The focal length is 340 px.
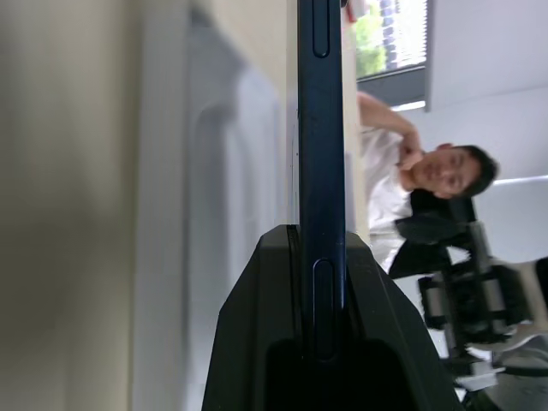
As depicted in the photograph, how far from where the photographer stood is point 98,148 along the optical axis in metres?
0.100

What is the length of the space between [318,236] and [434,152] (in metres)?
1.026

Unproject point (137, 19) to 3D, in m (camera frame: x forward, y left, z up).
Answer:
(0.119, 0.050, 0.069)

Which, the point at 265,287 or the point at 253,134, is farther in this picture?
the point at 253,134

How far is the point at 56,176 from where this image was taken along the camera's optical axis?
0.087m

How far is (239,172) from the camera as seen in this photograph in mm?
182

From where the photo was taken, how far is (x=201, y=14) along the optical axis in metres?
0.155

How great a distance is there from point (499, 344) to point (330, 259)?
0.217 metres

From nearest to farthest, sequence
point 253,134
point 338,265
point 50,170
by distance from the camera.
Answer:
point 338,265 < point 50,170 < point 253,134

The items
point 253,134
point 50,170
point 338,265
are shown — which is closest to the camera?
point 338,265

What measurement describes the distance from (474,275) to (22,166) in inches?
9.63

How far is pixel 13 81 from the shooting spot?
0.079 metres

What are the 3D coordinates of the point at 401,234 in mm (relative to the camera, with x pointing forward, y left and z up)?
(213, -78, -15)

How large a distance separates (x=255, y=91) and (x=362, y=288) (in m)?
0.170

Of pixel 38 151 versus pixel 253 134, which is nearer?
pixel 38 151

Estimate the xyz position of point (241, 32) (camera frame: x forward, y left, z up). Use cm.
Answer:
(19.7, 2.2, 10.5)

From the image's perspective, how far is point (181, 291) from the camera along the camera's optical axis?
0.400 feet

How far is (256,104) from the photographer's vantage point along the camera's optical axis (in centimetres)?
20.8

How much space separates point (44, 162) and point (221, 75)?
107 mm

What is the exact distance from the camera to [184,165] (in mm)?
132

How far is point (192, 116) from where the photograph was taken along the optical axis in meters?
0.141

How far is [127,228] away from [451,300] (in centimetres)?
21.5
